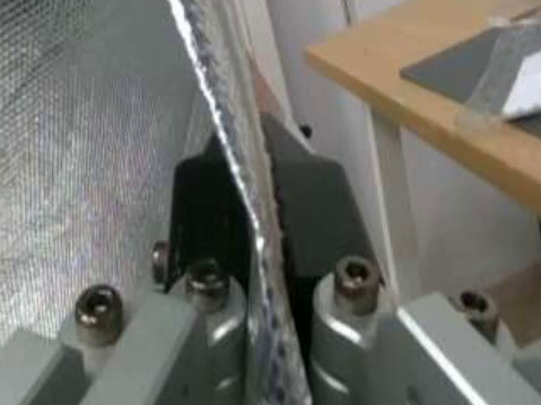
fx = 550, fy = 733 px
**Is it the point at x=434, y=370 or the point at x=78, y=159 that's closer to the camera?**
That's the point at x=434, y=370.

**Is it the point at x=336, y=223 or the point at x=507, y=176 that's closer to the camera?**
That's the point at x=336, y=223.

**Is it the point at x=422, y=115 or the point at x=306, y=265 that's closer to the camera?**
That's the point at x=306, y=265.

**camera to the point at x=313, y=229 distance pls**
It's 11.5 cm away.

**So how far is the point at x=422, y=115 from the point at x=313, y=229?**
Estimated: 44.2 cm.

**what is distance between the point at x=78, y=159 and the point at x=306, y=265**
I get 10.1 cm.

